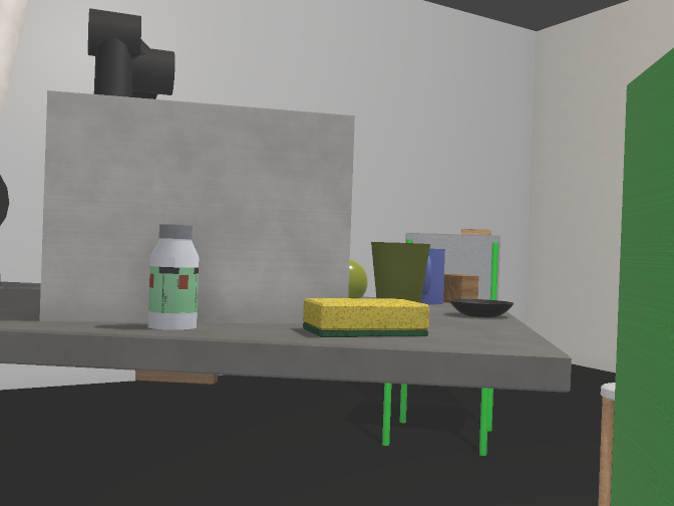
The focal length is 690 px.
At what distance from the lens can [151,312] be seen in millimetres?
644

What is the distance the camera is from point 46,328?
619 millimetres

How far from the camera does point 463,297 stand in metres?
1.077

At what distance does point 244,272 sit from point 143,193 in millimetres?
125

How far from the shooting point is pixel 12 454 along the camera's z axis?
2.498 meters

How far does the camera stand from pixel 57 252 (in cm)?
67.5

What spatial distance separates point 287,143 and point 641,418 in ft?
2.174

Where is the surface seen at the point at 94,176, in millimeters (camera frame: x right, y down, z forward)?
(-234, -74, 680)

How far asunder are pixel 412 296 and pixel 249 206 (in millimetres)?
283

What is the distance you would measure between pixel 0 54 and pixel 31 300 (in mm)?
316

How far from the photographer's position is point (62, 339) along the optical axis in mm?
602

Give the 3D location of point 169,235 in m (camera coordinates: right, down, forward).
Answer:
(-0.155, -0.016, 0.644)

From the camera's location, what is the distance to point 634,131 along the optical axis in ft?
3.498

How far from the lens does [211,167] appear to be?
27.59 inches

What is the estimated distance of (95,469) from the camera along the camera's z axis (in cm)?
235.5

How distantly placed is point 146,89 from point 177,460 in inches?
64.07

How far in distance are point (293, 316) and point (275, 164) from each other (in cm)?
15.8

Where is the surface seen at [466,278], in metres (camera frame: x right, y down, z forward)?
(0.205, 0.040, 1.081)
